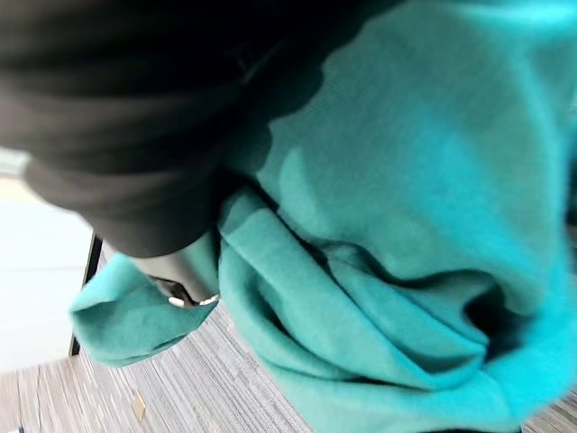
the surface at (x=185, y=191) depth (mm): 71
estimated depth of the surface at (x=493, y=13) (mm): 74
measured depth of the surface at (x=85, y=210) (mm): 68
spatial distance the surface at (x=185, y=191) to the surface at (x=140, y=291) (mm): 70
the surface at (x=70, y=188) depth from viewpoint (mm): 65
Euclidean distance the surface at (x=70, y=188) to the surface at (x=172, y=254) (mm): 29
